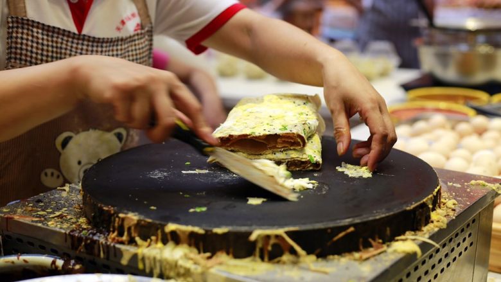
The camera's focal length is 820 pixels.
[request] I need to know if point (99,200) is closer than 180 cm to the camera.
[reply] Yes
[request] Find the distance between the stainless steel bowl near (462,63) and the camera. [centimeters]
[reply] 203.2 cm
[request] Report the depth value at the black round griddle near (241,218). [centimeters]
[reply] 88.7 cm
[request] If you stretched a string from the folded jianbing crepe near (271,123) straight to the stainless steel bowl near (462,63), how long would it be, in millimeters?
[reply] 1094 mm
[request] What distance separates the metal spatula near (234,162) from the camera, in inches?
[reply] 38.2 in
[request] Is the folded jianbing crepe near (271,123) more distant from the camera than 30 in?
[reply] Yes
